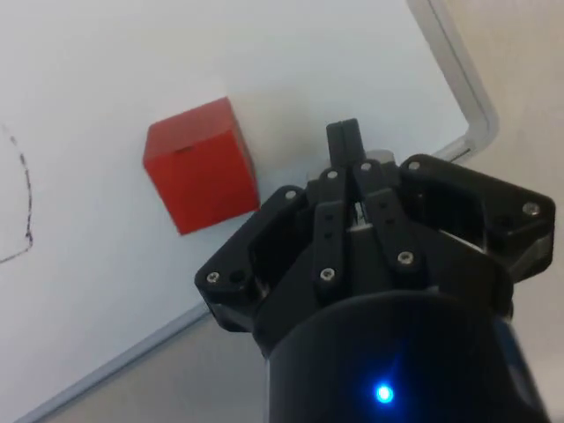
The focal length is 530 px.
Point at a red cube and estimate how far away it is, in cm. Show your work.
Location: (198, 165)
Opposite edges: (179, 114), (220, 222)
Size in the image = sqrt((220 - 179)^2 + (222 - 114)^2) = 116 px
True size ≈ 6.6 cm
Depth = focal length * true size / size in the image = 530 * 6.6 / 116 = 30.2 cm
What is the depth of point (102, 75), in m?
0.292
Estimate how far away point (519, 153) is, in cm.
35.6
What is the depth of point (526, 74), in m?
0.326
